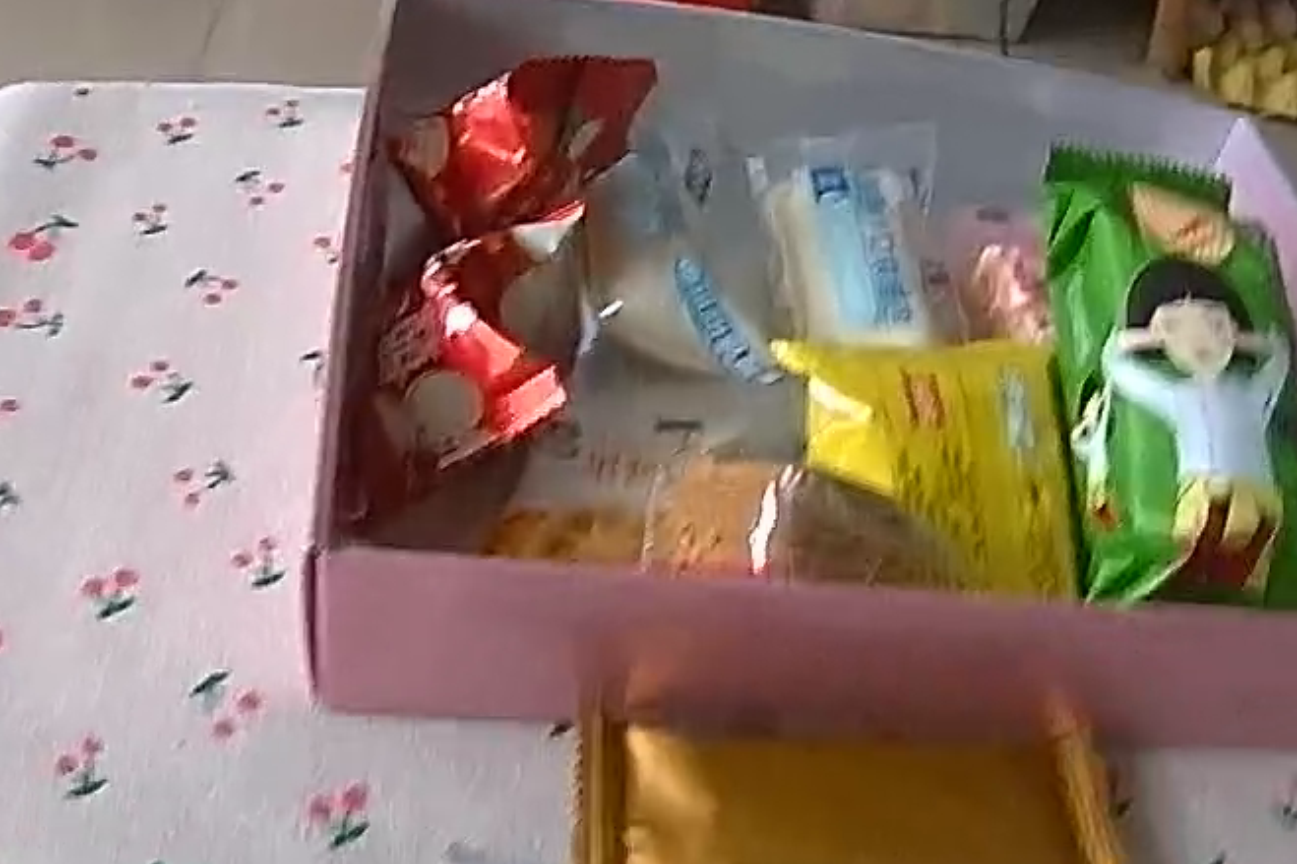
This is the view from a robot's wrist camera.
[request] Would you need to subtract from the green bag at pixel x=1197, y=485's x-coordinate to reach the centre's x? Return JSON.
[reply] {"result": "yes"}
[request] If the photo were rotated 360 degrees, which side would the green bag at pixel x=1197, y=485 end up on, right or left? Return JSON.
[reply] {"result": "right"}
